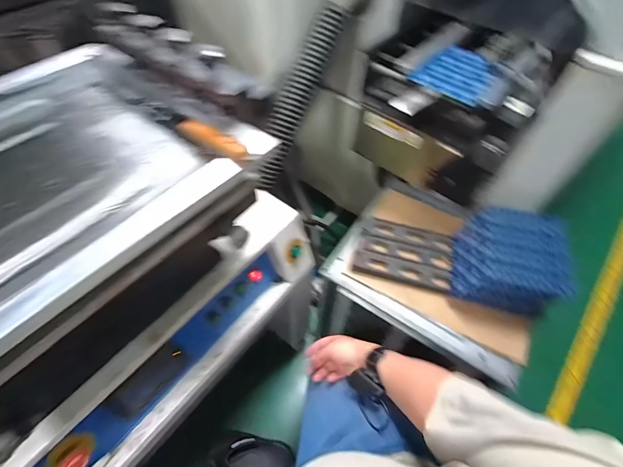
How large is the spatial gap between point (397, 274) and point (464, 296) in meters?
0.15

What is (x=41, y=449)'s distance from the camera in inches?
17.94

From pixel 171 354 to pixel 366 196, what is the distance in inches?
37.86

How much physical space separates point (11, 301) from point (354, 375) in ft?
1.74

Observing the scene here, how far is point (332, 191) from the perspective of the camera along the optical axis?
1451mm

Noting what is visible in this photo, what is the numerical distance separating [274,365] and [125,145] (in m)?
0.92

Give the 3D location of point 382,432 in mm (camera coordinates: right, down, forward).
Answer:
(125, 352, 581)

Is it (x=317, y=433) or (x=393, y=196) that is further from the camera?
(x=393, y=196)

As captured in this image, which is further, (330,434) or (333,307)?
(333,307)

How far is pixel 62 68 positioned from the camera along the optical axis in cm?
54.6

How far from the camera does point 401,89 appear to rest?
80.9 cm

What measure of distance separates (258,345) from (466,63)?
1.03 meters

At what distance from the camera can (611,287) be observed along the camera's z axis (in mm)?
1471

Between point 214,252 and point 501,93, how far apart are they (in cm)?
63.6

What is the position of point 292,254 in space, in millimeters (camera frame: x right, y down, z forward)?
(-43, 48, 736)

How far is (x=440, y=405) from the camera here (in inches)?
18.10

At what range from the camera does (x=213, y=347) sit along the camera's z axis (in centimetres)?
65.9

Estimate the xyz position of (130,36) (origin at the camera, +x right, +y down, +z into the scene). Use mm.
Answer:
(-255, -276, 462)

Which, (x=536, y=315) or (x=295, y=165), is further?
(x=295, y=165)

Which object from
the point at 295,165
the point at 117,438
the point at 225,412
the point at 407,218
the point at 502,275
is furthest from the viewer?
the point at 295,165

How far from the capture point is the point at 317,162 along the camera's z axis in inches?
54.37

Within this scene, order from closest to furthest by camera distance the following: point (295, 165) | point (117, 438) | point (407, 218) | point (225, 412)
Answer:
1. point (117, 438)
2. point (407, 218)
3. point (225, 412)
4. point (295, 165)

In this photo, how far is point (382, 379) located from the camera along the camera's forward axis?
596 mm
